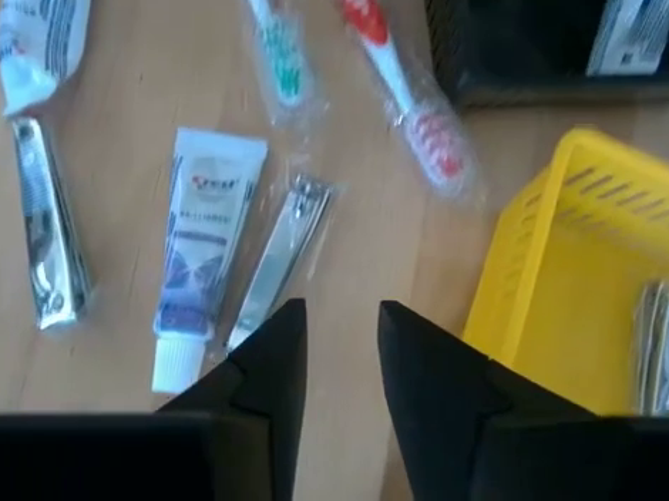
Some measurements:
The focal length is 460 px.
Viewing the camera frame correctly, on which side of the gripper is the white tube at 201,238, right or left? left
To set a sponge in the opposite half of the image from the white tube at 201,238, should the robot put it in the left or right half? right
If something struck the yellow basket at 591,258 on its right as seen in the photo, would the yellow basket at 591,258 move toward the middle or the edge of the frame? the middle
